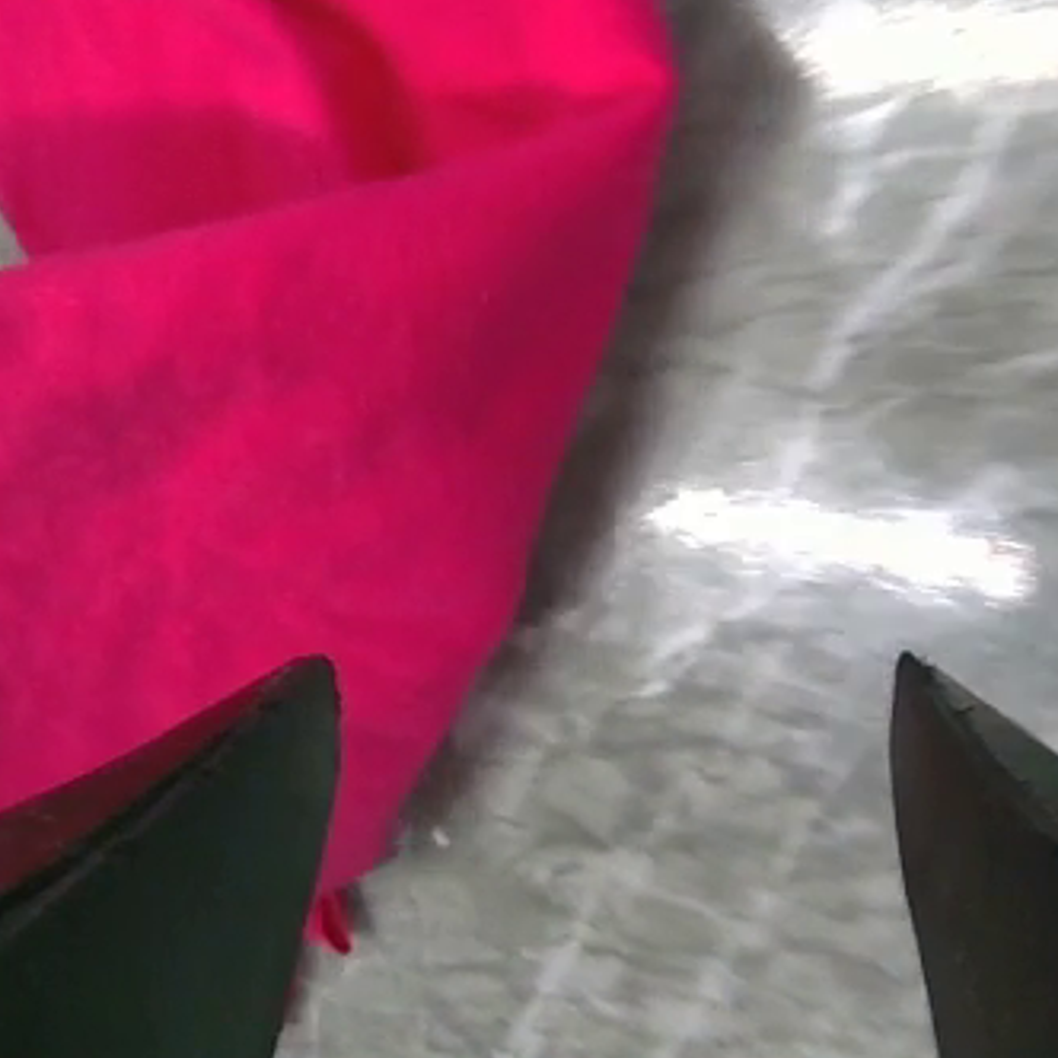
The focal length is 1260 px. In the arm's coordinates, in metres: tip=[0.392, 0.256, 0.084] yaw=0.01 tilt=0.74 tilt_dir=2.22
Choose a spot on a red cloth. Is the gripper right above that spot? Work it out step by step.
Red cloth: pixel (291, 58)
Spot straight below the gripper: (822, 539)
Error right in the picture ≈ -0.080 m
Error up in the picture ≈ 0.075 m
Picture right, in the arm's axes = (cos(yaw), sin(yaw)) = (cos(0.01), sin(0.01)) = (1.000, 0.010)
Picture up, in the arm's axes = (-sin(yaw), cos(yaw)) = (-0.010, 1.000)
Move = error right × picture right + error up × picture up = -0.080 × (1.000, 0.010) + 0.075 × (-0.010, 1.000) = (-0.081, 0.074) m
New position = tip + move = (0.392, 0.256) + (-0.081, 0.074) = (0.311, 0.330) m
Length of the move = √((-0.081)² + 0.074²) = 0.110 m
Lined up (within 0.02 m)? 0.110 ≥ 0.02, so no
